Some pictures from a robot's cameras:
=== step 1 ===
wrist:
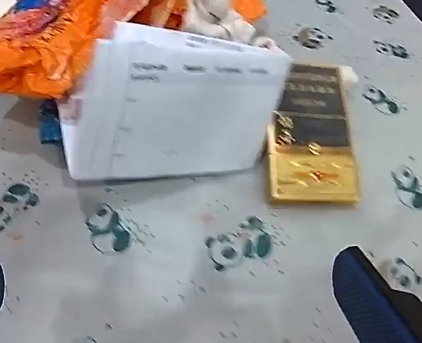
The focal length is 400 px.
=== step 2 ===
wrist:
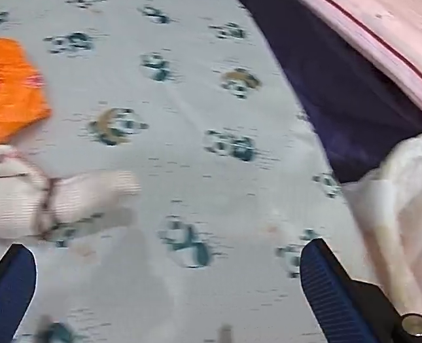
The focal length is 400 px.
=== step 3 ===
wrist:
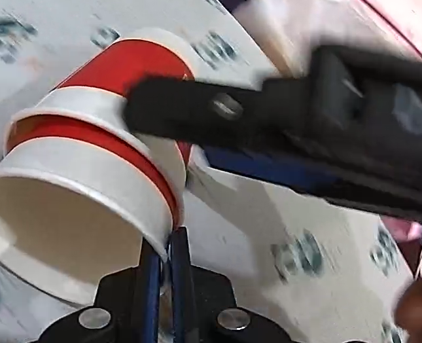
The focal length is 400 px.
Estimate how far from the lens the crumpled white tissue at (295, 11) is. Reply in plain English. Estimated at 41.9 centimeters.
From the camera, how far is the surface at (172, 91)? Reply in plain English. Close to 11.0 centimeters.
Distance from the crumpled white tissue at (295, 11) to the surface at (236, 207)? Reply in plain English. 29.7 centimeters
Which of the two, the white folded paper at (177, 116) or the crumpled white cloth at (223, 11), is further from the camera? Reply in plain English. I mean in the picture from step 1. The crumpled white cloth is farther.
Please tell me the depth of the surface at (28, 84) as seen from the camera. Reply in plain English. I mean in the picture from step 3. It's 18.2 centimeters away.
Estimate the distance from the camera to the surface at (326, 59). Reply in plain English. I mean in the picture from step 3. Roughly 6.6 centimeters.
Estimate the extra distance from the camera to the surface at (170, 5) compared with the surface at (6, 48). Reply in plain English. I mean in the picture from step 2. About 13.5 centimeters.
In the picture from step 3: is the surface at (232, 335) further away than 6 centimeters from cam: yes
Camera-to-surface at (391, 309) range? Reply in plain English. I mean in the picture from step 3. Depth: 23.2 centimeters.
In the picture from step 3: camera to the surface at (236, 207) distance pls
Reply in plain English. Roughly 21.1 centimeters from the viewpoint.
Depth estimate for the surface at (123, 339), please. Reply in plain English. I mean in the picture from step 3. It's 8.0 centimeters away.
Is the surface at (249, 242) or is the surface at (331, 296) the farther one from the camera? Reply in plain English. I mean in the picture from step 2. Farther: the surface at (249, 242)
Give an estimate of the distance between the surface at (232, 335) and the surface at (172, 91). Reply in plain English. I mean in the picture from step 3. I'd say 6.6 centimeters.
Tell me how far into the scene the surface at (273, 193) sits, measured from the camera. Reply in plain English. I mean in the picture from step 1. Looks like 22.1 centimeters.
